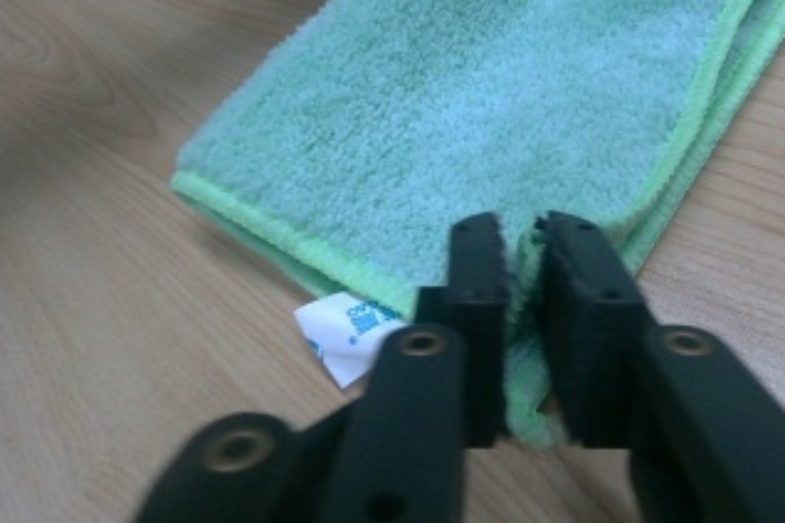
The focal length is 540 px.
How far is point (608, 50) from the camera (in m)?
0.15
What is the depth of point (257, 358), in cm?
13.0
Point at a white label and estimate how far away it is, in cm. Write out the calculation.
Pixel: (346, 336)
Opposite edges: (318, 357), (363, 301)
Size in the image = √((363 - 318)² + (357 - 301)²) = 72 px
Physical size ≈ 1.4 cm
Depth = focal length · physical size / size in the image = 540 · 1.4 / 72 = 10.5 cm
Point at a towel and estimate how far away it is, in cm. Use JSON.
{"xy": [509, 67], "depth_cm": 15.7}
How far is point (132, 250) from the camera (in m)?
0.16
